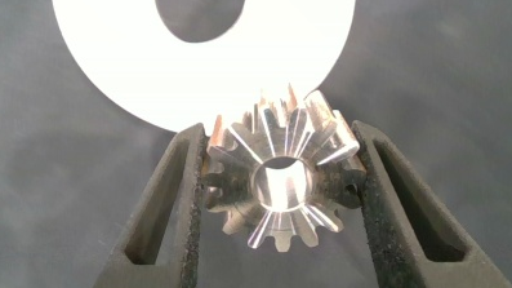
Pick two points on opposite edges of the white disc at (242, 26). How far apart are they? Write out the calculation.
Physical size ≈ 14.1 cm
Edge pixels: (59, 26), (350, 26)
Size in the image = 350 - 59 = 291 px
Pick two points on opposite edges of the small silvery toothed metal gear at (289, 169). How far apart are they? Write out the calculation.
Physical size ≈ 4.5 cm
Edge pixels: (209, 210), (354, 137)
Size in the image = √((354 - 209)² + (210 - 137)²) = 162 px
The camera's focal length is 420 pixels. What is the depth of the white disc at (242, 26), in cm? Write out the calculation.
Depth = focal length · physical size / size in the image = 420 · 14.1 / 291 = 20.4 cm
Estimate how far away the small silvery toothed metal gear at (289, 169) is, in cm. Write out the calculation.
Depth = focal length · physical size / size in the image = 420 · 4.5 / 162 = 11.7 cm
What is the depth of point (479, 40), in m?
0.206
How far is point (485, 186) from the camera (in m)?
0.225
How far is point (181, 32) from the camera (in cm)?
21.0
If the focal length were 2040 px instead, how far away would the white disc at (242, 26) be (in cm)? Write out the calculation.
Depth = focal length · physical size / size in the image = 2040 · 14.1 / 291 = 98.8 cm
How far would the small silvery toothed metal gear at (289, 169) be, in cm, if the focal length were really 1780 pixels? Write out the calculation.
Depth = focal length · physical size / size in the image = 1780 · 4.5 / 162 = 49.4 cm
